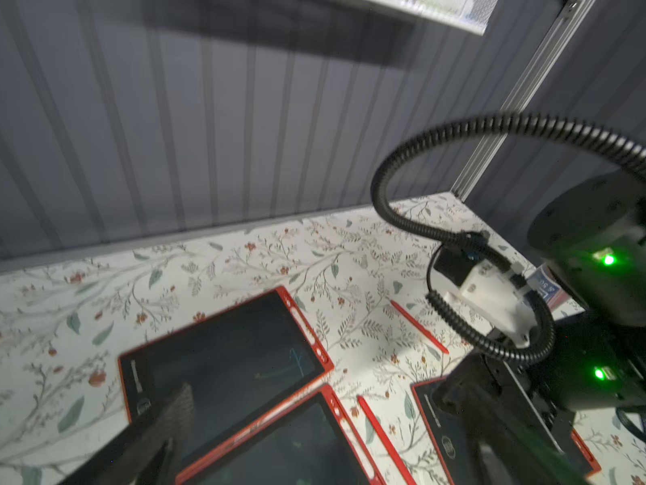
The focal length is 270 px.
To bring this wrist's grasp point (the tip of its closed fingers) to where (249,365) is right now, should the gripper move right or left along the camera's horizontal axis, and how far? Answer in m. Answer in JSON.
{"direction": "left", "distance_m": 0.093}

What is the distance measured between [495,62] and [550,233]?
589mm

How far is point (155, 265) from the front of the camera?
0.412 m

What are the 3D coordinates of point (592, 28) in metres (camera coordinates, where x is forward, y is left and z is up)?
(0.539, -0.538, 0.400)

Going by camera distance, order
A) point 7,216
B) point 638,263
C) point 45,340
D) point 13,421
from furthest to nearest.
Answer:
point 7,216 > point 45,340 > point 13,421 > point 638,263

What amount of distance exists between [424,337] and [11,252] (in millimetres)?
620

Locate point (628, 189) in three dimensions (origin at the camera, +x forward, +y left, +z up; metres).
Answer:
(0.132, -0.149, 0.024)

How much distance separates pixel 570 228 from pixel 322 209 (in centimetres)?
50.7

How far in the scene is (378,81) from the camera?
47.3 cm

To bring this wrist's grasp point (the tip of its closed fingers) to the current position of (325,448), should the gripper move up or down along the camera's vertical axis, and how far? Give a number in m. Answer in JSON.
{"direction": "down", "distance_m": 0.164}

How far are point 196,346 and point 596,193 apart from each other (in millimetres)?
397

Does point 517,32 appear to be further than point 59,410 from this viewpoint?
Yes

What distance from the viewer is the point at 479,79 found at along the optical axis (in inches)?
22.81

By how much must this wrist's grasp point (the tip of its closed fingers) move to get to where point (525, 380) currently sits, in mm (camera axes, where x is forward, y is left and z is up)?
(96, -143, -41)

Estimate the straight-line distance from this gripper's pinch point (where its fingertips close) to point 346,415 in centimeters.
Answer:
27.7

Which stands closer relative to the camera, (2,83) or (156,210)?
(2,83)

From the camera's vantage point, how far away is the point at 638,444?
0.395m

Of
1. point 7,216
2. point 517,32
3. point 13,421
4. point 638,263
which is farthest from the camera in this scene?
point 517,32

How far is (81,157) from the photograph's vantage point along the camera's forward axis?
1.145 ft

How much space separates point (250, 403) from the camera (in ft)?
1.038

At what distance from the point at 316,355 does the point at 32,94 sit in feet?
1.408

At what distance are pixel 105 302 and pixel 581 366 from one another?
48.6 centimetres

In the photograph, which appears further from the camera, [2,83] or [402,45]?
[402,45]

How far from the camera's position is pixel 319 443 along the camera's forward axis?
30.5 centimetres

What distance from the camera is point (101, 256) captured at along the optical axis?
1.315ft

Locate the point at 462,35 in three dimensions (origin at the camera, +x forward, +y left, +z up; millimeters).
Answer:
(488, -252, 350)

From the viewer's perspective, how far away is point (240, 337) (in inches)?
14.39
